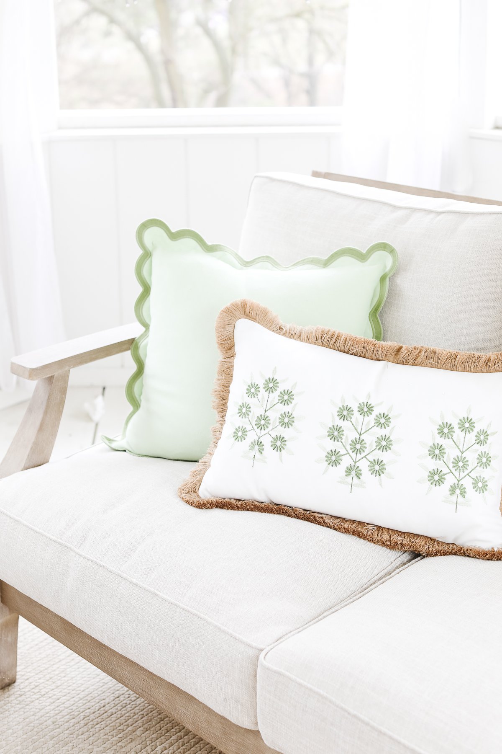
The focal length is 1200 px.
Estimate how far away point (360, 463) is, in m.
2.00
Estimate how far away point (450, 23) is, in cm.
311.3
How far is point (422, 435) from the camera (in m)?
1.97
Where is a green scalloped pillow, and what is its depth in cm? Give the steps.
Position in the image: (195, 310)
Opposite edges: (103, 439), (388, 244)
Span in the image = √((388 - 103)² + (439 - 244)²) = 345 px
Real span ≈ 64.1 cm
Distance = focal length × real span / span in the image = 1200 × 64.1 / 345 = 223.0 cm
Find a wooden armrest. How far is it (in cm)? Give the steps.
Position in the image: (75, 352)
Opposite edges: (12, 372), (142, 331)
Span in the image = √((142 - 12)² + (372 - 331)²) = 136 px
Real span ≈ 26.0 cm
Distance = focal length × real span / span in the image = 1200 × 26.0 / 136 = 229.4 cm
